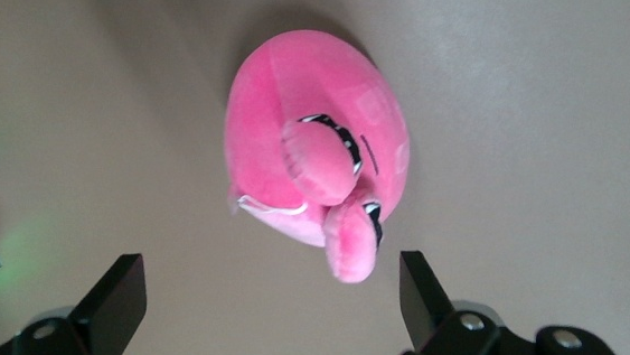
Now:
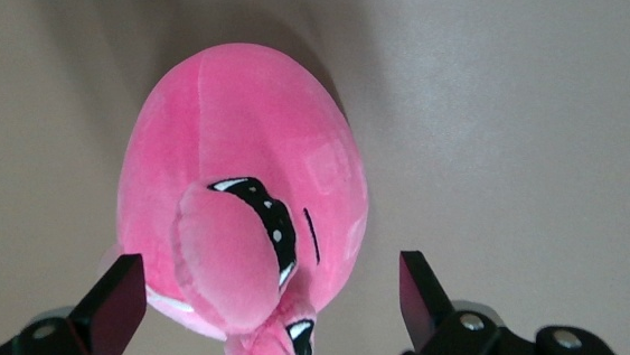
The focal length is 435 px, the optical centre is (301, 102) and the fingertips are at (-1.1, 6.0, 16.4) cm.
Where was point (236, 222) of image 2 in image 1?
[322, 135]
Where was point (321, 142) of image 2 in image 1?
[365, 89]
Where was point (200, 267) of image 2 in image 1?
[306, 162]
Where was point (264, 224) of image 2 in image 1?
[339, 136]
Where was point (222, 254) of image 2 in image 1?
[317, 153]
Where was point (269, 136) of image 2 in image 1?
[328, 89]
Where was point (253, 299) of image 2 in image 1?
[340, 176]
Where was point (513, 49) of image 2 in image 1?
out of view
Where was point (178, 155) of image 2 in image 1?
[268, 112]
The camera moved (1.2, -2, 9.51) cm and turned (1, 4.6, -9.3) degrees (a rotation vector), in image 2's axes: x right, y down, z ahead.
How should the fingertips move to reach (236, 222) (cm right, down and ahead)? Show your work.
Match in image 1: (322, 135)
Lens distortion: small
Without the rotation = (322, 135) rotated by (-1, -4.6, 9.3) degrees = (281, 143)
Parallax in y = 143 - 222 = -79 px
Pixels from centre = 143 - 102 = 41 px
Depth = (focal length × move down - pixels from centre × move ahead) / parallax = (435 × (-2) - 41 × 9.51) / (-79) = (-870 - 389.91) / (-79) = -1259.91 / (-79) = 15.9 cm
Right of the camera = (x - centre x) × depth / focal length = (236 - 301) × 15.9 / 435 = -2.4 cm
Down from the camera = (y - centre y) × depth / focal length = (222 - 102) × 15.9 / 435 = 4.4 cm
From the fingertips = (right, down, depth) - fingertips = (-2.4, 4.4, 15.9) - (-1.1, 6.0, 16.4) = (-1.3, -1.6, -0.5) cm
Would the fingertips close on that exact spot? maybe
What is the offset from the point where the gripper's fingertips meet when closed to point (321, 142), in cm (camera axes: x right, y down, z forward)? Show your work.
Match in image 1: (365, 89)
Lens distortion: small
Without the rotation = (365, 89) rotated by (-1, -4.6, 9.3) degrees = (330, 104)
Parallax in y = 104 - 142 = -38 px
Pixels from centre = 104 - 102 = 2 px
Depth = (focal length × move down - pixels from centre × move ahead) / parallax = (435 × (-2) - 2 × 9.51) / (-38) = (-870 - 19.02) / (-38) = -889.02 / (-38) = 23.4 cm
Right of the camera = (x - centre x) × depth / focal length = (321 - 301) × 23.4 / 435 = 1.1 cm
Down from the camera = (y - centre y) × depth / focal length = (142 - 102) × 23.4 / 435 = 2.2 cm
From the fingertips = (right, down, depth) - fingertips = (1.1, 2.2, 23.4) - (-1.1, 6.0, 16.4) = (2.2, -3.8, 7.0) cm
Would the fingertips close on that exact spot? no
